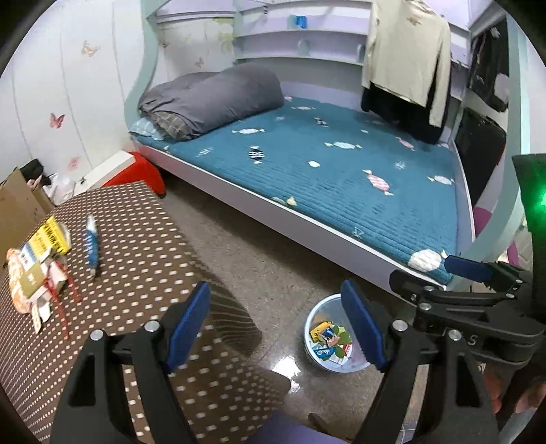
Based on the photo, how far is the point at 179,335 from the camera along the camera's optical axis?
70mm

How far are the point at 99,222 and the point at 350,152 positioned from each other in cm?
92.7

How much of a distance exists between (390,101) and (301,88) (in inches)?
32.47

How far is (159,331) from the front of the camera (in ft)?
0.220

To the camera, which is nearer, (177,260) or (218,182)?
(177,260)

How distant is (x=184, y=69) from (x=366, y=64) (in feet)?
4.513

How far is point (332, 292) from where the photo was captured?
0.885 m

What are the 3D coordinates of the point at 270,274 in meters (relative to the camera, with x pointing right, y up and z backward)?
(-0.019, -0.211, -0.958)

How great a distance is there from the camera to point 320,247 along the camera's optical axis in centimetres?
66.9

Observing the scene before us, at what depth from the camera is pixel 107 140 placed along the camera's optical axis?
1052 mm

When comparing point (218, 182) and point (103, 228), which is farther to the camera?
point (218, 182)

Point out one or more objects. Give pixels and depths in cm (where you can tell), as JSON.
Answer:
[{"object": "blue wrapper", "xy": [90, 246]}, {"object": "teal quilt", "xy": [341, 177], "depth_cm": 72.1}, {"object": "pale blue bin", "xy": [336, 344], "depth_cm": 70.0}, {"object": "brown dotted tablecloth", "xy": [136, 273], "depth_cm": 16.6}, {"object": "cardboard box", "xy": [16, 202]}, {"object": "yellow packet", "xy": [47, 235]}]

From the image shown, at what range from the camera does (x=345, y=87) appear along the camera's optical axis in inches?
49.60

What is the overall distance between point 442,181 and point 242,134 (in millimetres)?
1018

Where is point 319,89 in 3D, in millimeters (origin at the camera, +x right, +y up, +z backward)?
(357, 1120, -1400)

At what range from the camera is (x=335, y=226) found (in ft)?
1.930

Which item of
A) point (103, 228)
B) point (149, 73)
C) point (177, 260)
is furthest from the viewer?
point (149, 73)

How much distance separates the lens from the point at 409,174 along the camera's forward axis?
73.8cm
